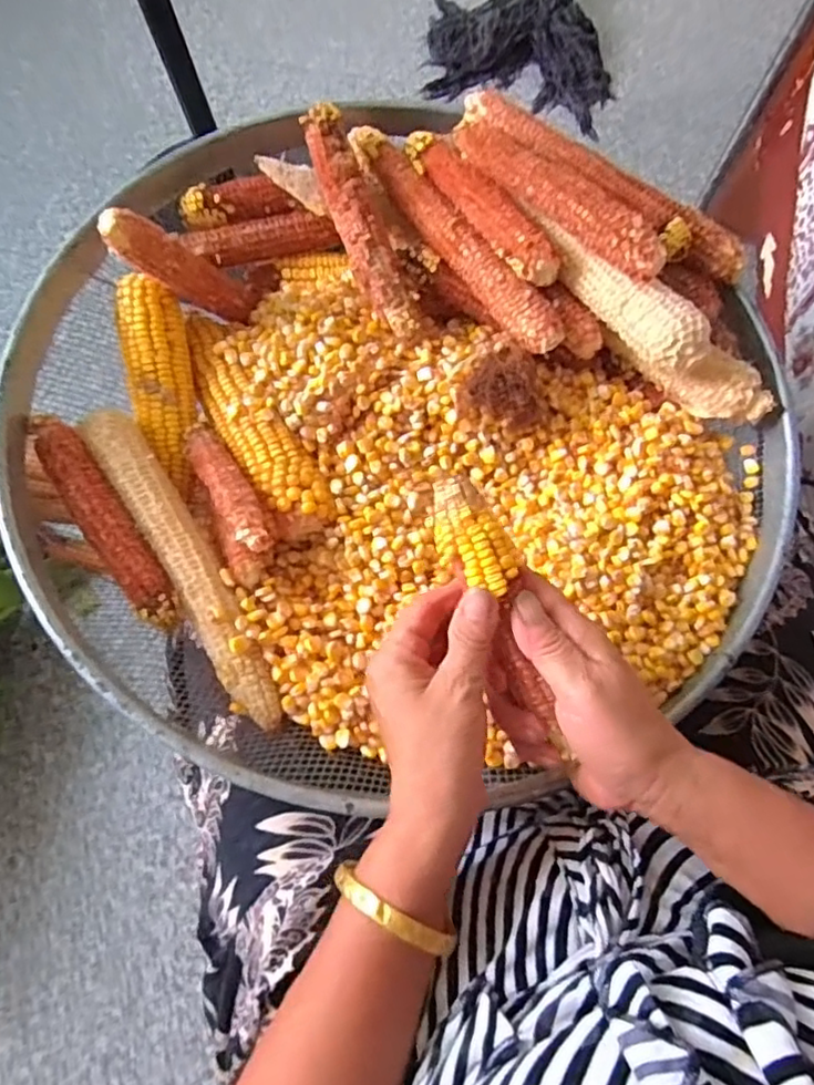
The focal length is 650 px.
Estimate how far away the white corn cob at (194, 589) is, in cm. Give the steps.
Opposite edges: (99, 410), (278, 725)
Real size ≈ 22.6 cm
Size in pixels = √((278 - 99)² + (725 - 410)²) = 362 px
Depth = focal length · real size / size in pixels = 650 · 22.6 / 362 = 40.6 cm
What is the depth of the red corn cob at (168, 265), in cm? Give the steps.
Opposite edges: (99, 216), (249, 316)
Real size ≈ 12.4 cm
Size in pixels = √((249 - 99)² + (316 - 216)²) = 180 px
Depth = focal length · real size / size in pixels = 650 · 12.4 / 180 = 44.8 cm
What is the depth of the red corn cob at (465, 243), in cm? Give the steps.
Opposite edges: (354, 129), (555, 349)
Real size ≈ 21.2 cm
Size in pixels = √((555 - 354)² + (349 - 129)²) = 298 px
Depth = focal length · real size / size in pixels = 650 · 21.2 / 298 = 46.2 cm
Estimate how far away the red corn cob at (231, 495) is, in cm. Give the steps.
Opposite edges: (196, 425), (256, 584)
Real size ≈ 11.1 cm
Size in pixels = √((256 - 196)² + (584 - 425)²) = 170 px
Depth = focal length · real size / size in pixels = 650 · 11.1 / 170 = 42.4 cm
